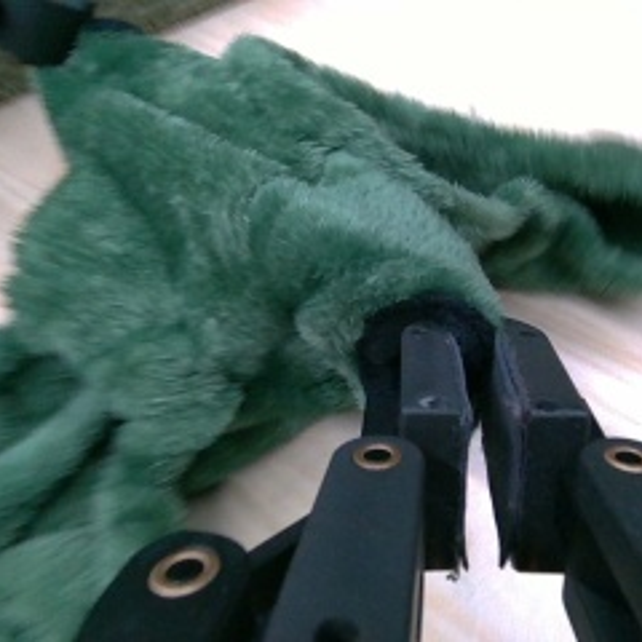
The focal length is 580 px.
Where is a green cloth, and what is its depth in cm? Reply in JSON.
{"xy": [276, 201], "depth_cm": 11.3}
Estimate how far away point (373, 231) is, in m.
0.105
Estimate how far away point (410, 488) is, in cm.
6.3
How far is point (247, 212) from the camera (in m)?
0.117
